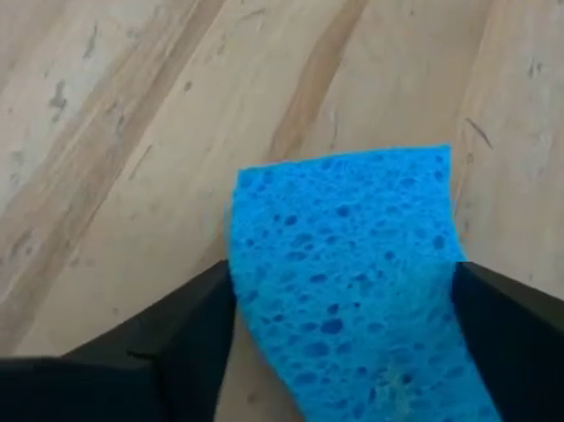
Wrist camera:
1. Given the sponge at (347, 270) and the surface at (30, 80), return the one closer to the camera.
the sponge at (347, 270)
2. How far does the surface at (373, 28) lie from the point of view of this shot?
approx. 14.9 cm
3. Estimate how far from the lens the surface at (243, 184) is.
approx. 10.8 cm
